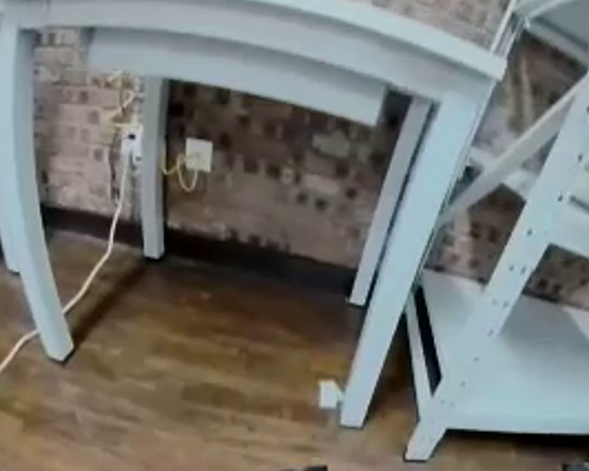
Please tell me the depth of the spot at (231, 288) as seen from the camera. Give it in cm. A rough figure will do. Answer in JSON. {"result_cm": 114}
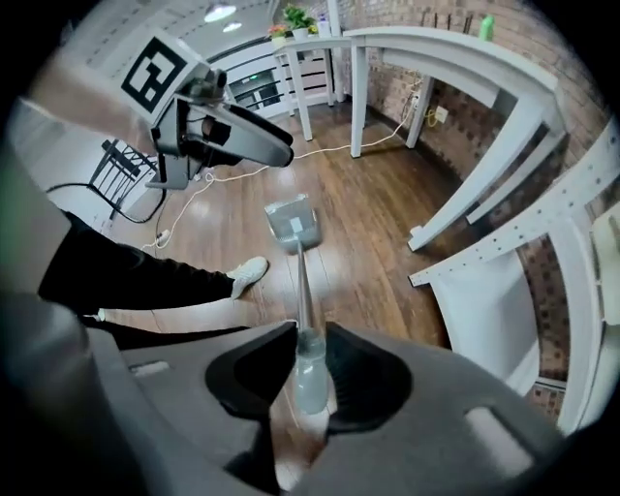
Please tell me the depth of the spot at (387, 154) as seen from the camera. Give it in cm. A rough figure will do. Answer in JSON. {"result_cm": 90}
